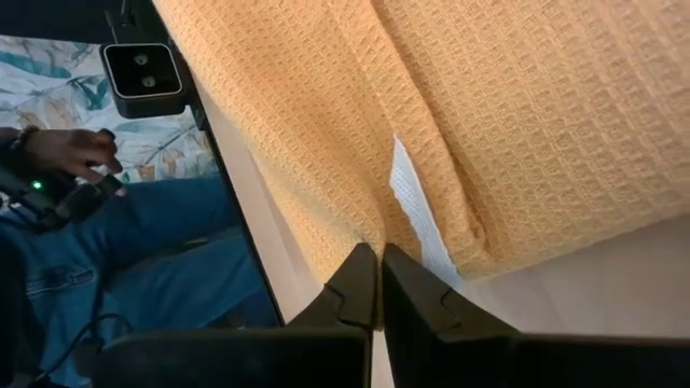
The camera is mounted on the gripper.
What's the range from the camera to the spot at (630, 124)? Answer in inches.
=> About 2.6 inches.
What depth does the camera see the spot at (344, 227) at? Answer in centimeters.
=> 11.4 centimeters from the camera.
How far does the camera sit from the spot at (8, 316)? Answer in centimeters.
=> Somewhere near 60.6 centimeters.
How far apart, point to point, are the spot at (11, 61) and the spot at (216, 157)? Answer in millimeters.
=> Best guess: 2044 millimeters.
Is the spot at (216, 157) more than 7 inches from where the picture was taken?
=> yes
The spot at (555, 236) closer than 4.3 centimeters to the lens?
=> no
